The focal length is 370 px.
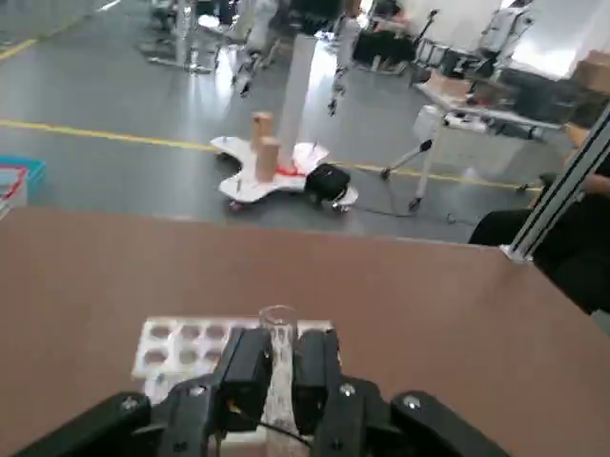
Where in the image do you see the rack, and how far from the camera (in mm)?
[186,348], 397 mm

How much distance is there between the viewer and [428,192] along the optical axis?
2.878 meters

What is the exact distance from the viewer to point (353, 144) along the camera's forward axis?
3374 mm

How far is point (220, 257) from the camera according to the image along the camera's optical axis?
66.5cm

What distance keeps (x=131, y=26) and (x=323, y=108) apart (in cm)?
330.8

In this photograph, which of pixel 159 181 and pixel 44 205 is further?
pixel 159 181

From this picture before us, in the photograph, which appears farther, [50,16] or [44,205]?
[50,16]

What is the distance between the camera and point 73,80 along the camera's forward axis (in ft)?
10.386

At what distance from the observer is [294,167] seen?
2.415 metres

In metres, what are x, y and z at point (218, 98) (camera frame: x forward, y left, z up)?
(3.589, 0.872, 1.309)

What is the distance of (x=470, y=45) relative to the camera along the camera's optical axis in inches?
220.08

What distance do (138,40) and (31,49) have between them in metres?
1.419

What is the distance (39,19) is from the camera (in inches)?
150.53

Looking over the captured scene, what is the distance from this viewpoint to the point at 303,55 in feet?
6.611

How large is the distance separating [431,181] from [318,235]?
254.9 centimetres

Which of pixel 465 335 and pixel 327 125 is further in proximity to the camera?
pixel 327 125

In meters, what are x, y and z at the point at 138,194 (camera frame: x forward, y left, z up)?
(2.053, 0.947, 0.211)

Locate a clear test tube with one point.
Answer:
(277, 323)

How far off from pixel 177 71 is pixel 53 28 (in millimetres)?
1532
